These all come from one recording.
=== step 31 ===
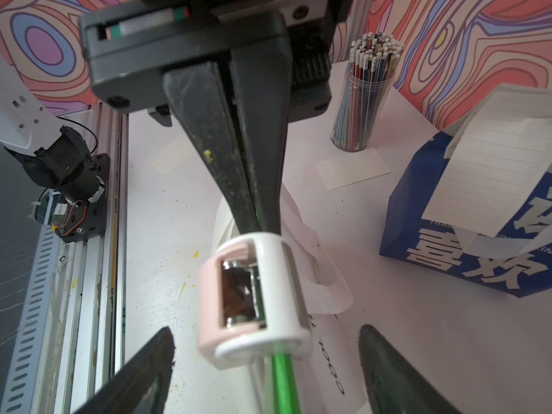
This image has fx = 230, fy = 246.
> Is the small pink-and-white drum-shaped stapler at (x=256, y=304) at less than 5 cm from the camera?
no
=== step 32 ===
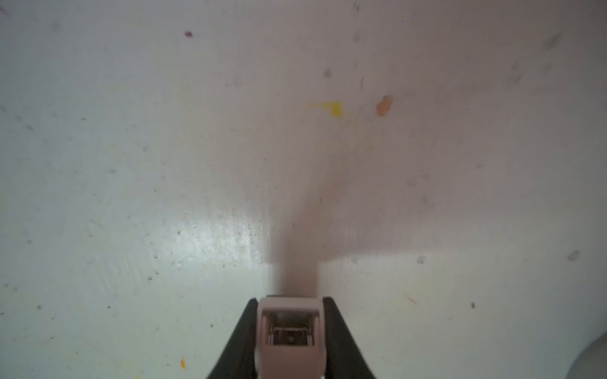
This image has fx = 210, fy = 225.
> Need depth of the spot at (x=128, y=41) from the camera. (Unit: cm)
Looks like 8.2 cm.
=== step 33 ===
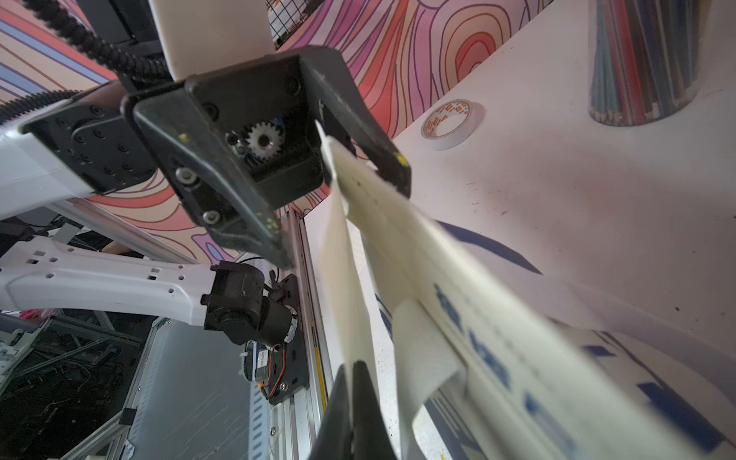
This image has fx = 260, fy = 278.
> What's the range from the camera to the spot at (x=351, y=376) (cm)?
The spot at (x=351, y=376) sits about 8.1 cm away.
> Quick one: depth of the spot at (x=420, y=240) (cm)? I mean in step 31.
It's roughly 33.5 cm from the lens.
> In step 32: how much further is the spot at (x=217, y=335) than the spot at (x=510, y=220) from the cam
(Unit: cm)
By about 2.7 cm.
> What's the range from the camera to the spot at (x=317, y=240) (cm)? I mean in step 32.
The depth is 11.0 cm.
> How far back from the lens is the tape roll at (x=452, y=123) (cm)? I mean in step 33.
Somewhere near 46.1 cm.
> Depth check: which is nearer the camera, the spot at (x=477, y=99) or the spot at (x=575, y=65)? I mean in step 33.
That's the spot at (x=575, y=65).
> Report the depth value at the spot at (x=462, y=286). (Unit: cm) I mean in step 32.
About 11.8 cm.
